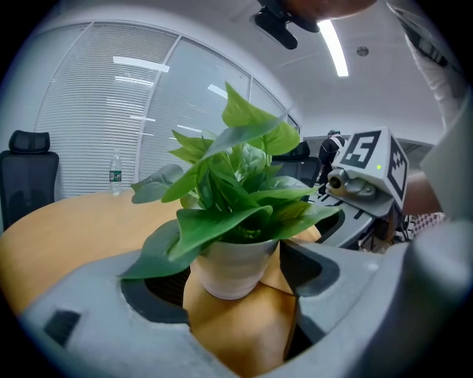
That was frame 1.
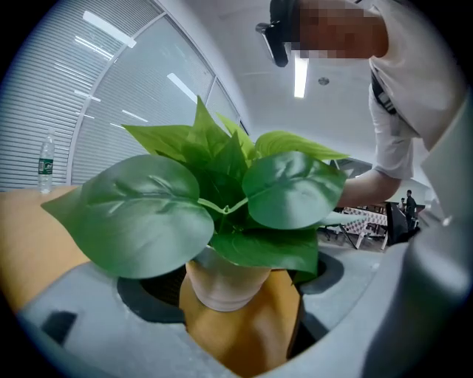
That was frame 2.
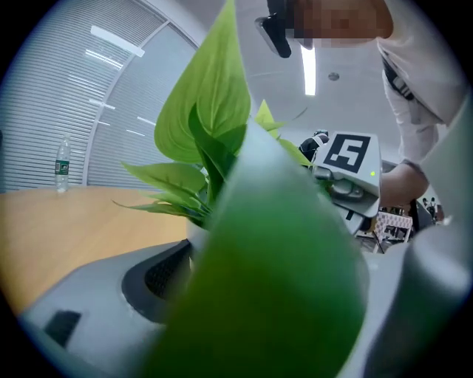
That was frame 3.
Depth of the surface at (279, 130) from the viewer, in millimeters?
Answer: 3064
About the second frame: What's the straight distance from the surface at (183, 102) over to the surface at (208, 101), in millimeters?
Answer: 474
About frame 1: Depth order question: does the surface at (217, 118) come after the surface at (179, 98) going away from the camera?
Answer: Yes
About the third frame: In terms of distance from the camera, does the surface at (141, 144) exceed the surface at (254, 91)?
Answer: No
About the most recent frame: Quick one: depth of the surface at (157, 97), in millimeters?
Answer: 660
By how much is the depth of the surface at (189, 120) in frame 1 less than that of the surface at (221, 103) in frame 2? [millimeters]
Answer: 700
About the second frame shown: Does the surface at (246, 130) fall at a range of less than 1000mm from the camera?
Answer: No
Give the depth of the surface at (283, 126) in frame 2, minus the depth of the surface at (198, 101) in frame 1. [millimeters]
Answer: 2128
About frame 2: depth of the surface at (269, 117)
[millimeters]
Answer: 3129
